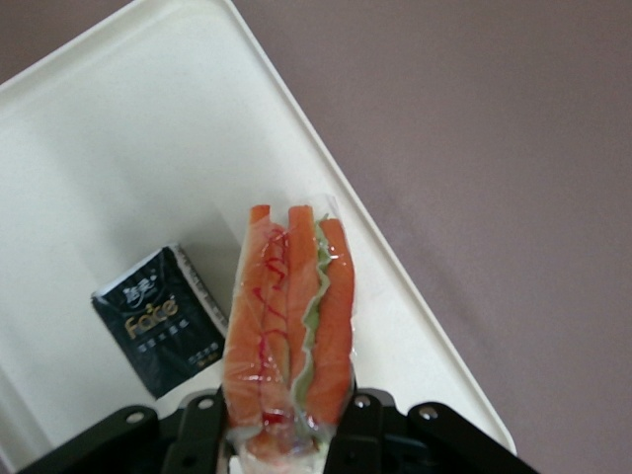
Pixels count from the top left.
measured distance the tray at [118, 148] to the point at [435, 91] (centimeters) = 20.9
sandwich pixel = [289, 321]
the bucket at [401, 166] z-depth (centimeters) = No bucket in view
